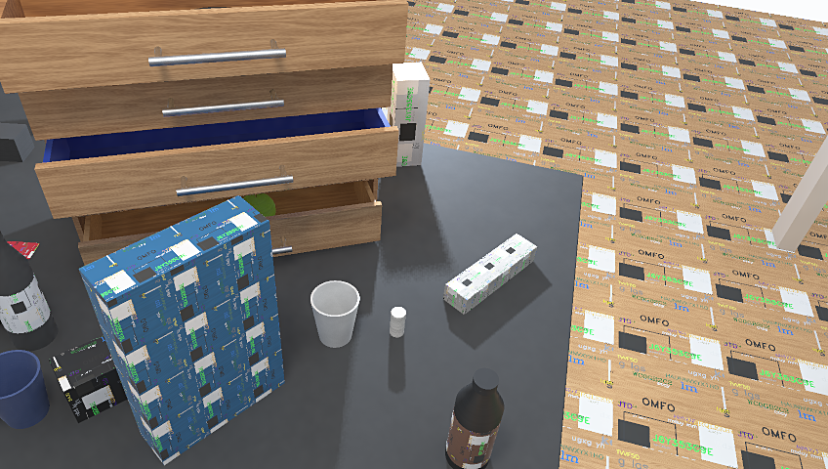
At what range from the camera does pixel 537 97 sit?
3516mm

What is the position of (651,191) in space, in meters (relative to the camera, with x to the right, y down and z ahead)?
(1.088, -0.199, 2.936)

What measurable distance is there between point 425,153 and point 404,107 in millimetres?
159

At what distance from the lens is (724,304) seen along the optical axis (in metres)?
2.42

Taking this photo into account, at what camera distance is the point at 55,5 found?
82.7cm

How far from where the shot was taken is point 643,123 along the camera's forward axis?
11.121ft

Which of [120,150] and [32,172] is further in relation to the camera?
[32,172]

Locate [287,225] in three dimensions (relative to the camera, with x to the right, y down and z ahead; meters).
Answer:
(-0.209, -0.015, 1.060)

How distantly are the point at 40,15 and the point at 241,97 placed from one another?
271mm

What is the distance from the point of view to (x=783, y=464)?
6.326 ft

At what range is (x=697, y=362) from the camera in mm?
2197

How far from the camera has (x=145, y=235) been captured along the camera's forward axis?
3.257 ft

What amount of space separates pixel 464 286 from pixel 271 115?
0.40 meters

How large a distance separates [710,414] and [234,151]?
71.03 inches

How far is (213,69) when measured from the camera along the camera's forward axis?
78.3 cm

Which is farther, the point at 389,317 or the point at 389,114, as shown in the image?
the point at 389,114

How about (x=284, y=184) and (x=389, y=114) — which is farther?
(x=389, y=114)
